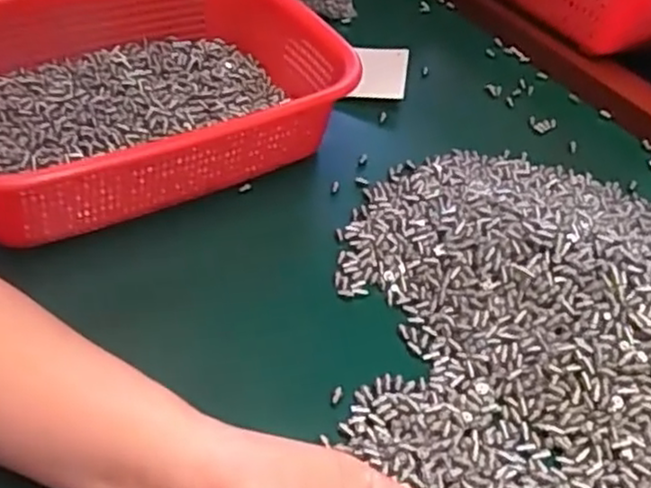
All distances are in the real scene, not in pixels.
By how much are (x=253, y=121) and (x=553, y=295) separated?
0.676ft

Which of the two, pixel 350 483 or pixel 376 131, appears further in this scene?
pixel 376 131

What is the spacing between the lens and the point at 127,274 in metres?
0.445

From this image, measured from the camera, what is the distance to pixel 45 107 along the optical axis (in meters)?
0.513

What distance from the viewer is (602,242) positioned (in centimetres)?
43.9

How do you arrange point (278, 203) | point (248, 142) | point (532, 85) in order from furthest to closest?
point (532, 85) > point (278, 203) > point (248, 142)

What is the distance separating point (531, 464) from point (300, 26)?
14.09 inches

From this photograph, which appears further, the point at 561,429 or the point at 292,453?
the point at 561,429

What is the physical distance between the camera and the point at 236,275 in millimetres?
452

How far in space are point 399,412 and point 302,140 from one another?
20.9 centimetres

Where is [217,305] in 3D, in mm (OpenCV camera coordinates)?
(-65, 37, 435)

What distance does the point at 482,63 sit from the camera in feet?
2.208

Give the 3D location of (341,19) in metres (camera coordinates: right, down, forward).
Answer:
(0.016, -0.220, 0.695)

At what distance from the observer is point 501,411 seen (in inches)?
15.68

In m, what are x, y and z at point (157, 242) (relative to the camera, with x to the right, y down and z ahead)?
(-0.108, -0.001, 0.463)

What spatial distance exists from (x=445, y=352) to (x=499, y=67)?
1.150ft

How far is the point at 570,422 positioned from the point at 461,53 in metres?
0.395

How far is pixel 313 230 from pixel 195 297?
9.5cm

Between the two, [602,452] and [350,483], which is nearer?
[350,483]

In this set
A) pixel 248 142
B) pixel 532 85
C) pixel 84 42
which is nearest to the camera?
pixel 248 142

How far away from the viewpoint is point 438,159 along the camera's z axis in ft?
1.780

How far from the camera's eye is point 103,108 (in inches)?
20.44

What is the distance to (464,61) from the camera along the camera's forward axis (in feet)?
2.191
